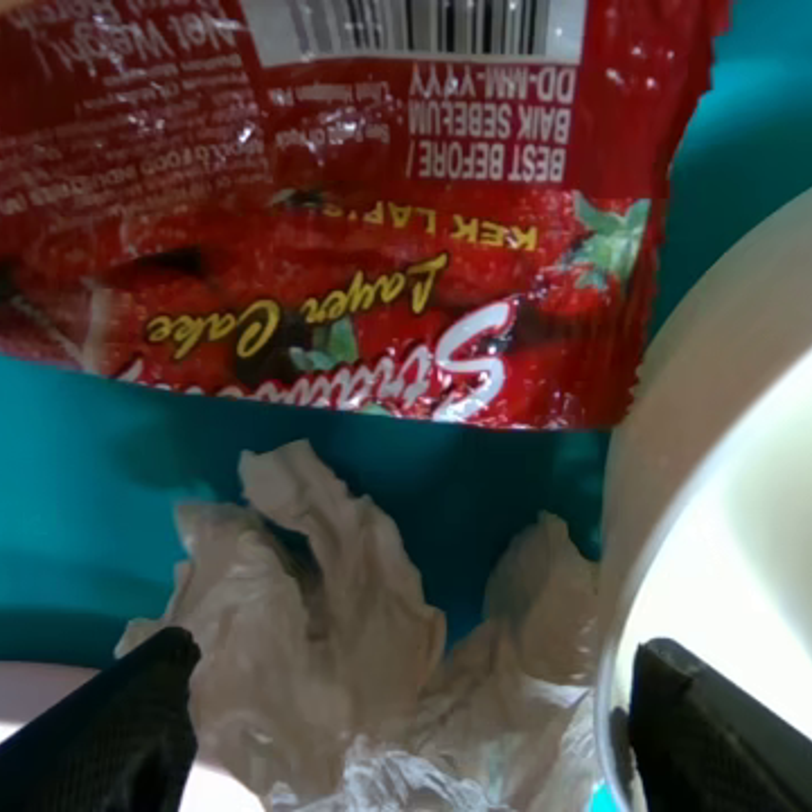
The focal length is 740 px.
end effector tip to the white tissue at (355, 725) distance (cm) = 1.8
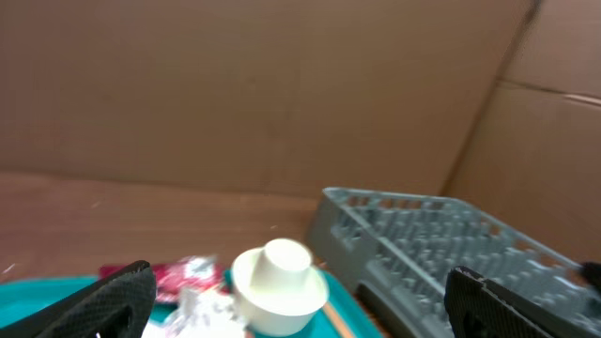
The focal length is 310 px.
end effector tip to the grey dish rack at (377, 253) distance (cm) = 37.6
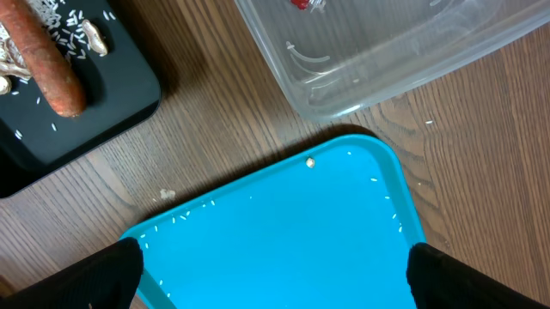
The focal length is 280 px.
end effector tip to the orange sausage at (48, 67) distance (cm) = 23.5
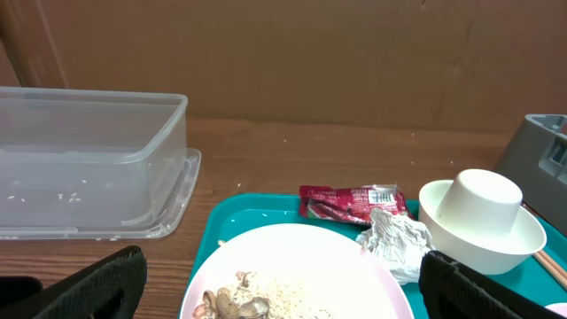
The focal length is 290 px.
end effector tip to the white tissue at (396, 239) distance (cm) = 22.0
